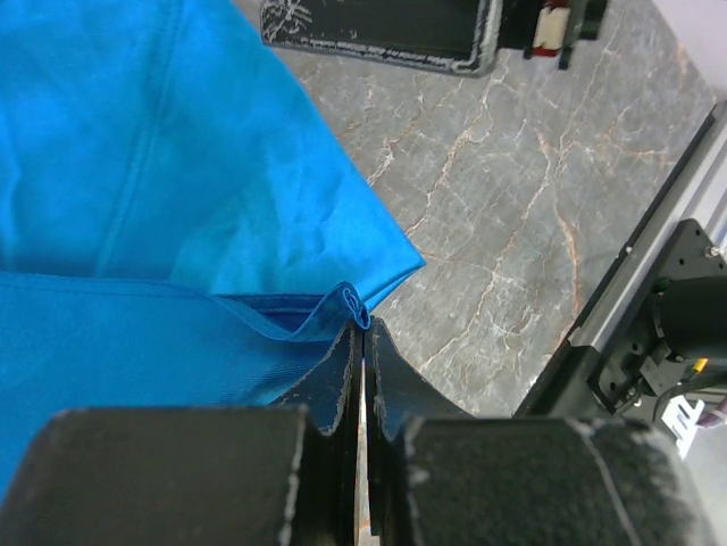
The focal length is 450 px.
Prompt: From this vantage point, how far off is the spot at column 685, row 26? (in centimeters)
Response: 45.3

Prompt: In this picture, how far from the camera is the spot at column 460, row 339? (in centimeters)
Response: 28.7

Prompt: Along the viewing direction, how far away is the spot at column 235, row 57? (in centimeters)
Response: 24.5

